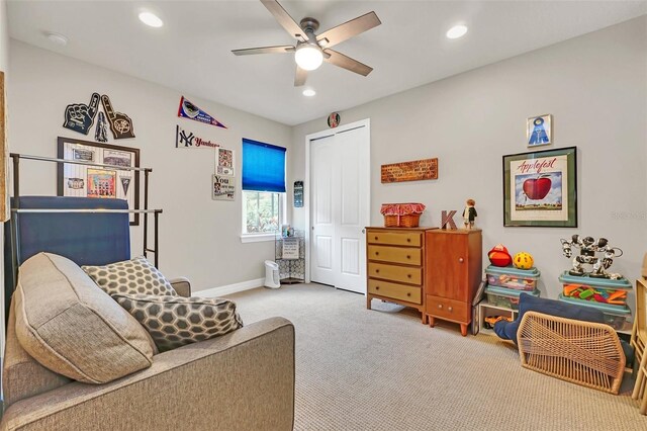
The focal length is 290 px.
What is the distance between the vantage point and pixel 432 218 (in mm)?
3428

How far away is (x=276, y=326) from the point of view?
3.98 feet

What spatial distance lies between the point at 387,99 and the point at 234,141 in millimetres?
2169

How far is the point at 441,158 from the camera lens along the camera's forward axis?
334cm

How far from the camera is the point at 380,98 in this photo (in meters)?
3.85

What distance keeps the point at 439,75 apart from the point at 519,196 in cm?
153

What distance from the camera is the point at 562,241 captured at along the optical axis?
2.57m

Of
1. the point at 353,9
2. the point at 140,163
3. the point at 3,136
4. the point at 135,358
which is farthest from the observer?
the point at 140,163

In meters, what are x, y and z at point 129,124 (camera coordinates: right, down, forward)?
(-2.10, -0.98, 3.19)

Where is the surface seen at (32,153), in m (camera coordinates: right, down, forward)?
(-2.58, -0.55, 2.61)

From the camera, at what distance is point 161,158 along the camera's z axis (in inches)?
136

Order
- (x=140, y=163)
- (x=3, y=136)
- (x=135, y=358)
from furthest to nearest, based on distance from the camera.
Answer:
(x=140, y=163), (x=3, y=136), (x=135, y=358)

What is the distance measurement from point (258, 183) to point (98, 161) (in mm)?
1968

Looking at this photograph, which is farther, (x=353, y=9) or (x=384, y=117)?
(x=384, y=117)

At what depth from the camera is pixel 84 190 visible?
2.90 metres

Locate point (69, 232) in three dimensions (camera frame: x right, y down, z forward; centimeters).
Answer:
(-174, 11, 201)

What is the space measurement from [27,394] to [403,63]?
11.0 feet

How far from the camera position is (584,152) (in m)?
2.52

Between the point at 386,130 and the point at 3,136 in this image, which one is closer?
the point at 3,136

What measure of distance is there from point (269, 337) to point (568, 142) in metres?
2.99

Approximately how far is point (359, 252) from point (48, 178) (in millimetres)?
3480

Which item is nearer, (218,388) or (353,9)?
(218,388)

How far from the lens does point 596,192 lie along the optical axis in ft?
8.09
